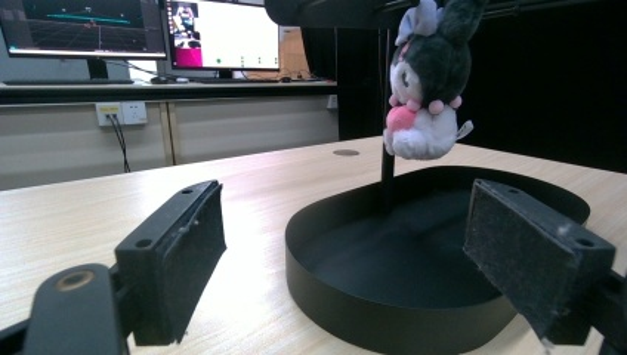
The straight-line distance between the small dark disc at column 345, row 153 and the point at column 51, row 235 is 421mm.
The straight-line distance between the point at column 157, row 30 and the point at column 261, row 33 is 495mm.
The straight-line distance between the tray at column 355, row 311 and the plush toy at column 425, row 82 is 156mm.
